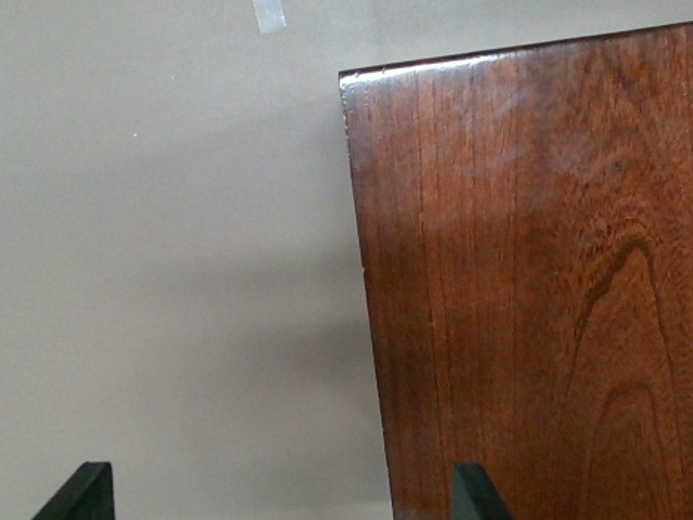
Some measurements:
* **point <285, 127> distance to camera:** 20.7 inches
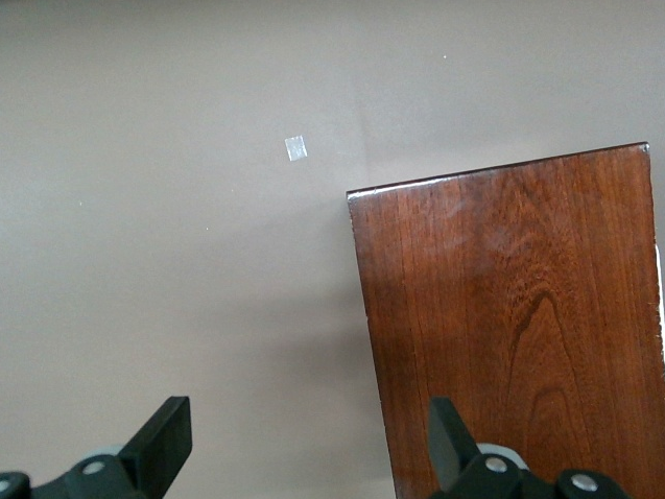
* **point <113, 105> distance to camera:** 21.8 inches
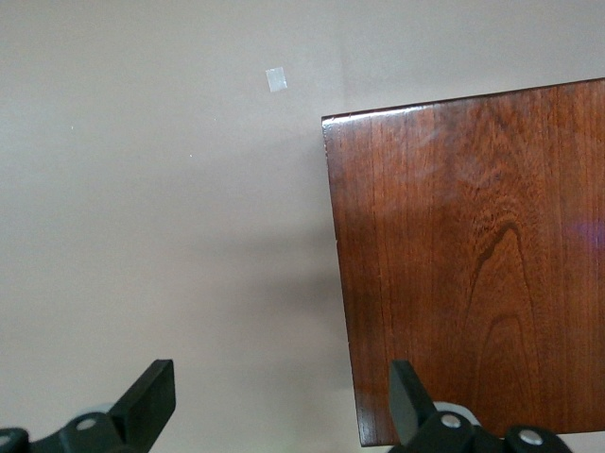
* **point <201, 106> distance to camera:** 20.7 inches
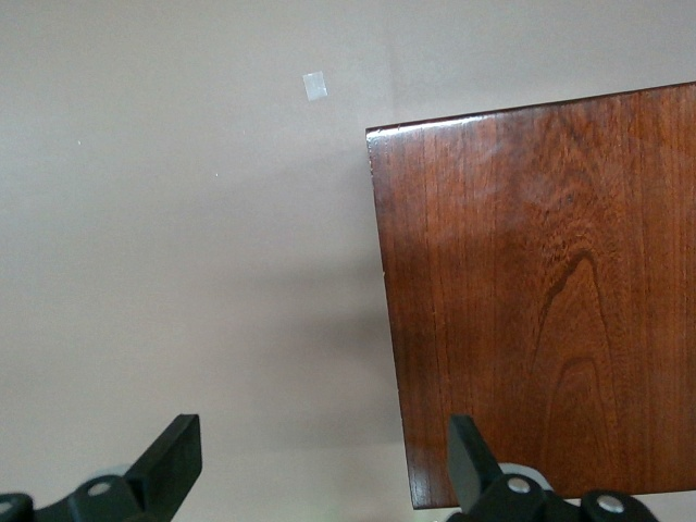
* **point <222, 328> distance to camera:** 23.2 inches
